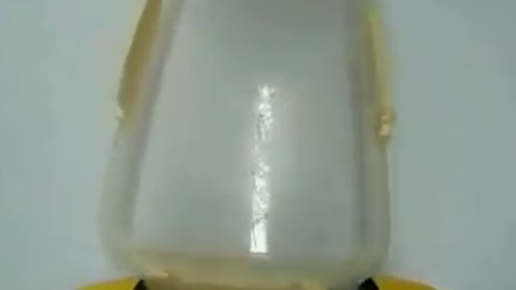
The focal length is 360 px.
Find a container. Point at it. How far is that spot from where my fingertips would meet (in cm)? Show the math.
Where the fingertips would meet: at (262, 253), depth ≈ 12.4 cm
Container: at (245, 202), depth ≈ 13.8 cm
Forward = object depth − fingertip depth = 13.8 − 12.4 = 1.4 cm
Right of the fingertips ≈ -0.7 cm
Down from the fingertips ≈ -1.6 cm
Distance = √(forward² + right² + down²) = √(1.4² + (-0.7)² + (-1.6)²) = 2.2 cm
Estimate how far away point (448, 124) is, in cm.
15.6
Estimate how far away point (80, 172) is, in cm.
14.1
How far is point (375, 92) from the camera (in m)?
0.16
